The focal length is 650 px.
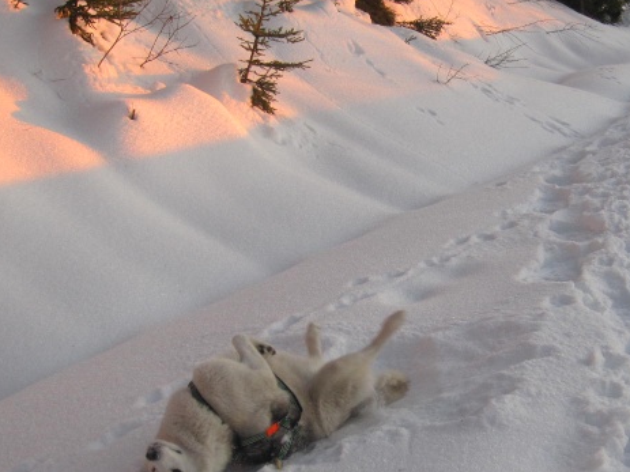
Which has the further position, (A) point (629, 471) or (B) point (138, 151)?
(B) point (138, 151)

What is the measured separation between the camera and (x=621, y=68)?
13.7 m

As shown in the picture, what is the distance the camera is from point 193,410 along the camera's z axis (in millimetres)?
2876

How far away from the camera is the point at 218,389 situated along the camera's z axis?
2905 mm

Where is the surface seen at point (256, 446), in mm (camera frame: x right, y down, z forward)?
(-263, 965, 2932)

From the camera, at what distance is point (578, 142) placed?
28.6 feet

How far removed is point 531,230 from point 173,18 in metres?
5.69

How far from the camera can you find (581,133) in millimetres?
9403

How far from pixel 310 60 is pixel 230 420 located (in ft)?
21.3

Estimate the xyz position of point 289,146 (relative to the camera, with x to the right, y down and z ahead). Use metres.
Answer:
(-0.27, -1.02, 7.70)

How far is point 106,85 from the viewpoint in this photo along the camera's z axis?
23.9 ft

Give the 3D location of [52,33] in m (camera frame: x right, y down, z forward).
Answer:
(-2.69, -2.08, 7.44)

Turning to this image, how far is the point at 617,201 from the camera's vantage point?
548cm

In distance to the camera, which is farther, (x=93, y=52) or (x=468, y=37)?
(x=468, y=37)

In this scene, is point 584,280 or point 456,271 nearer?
point 584,280

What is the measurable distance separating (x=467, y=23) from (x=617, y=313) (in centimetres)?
1178

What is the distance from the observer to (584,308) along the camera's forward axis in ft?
12.1

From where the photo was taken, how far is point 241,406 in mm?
2907

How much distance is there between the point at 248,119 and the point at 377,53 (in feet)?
11.8

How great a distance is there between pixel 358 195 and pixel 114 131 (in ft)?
8.24

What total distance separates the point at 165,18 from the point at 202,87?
1.47 meters

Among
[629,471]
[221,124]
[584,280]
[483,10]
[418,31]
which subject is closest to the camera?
[629,471]

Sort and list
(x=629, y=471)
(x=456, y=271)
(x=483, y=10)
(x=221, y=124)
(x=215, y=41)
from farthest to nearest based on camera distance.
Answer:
(x=483, y=10) → (x=215, y=41) → (x=221, y=124) → (x=456, y=271) → (x=629, y=471)
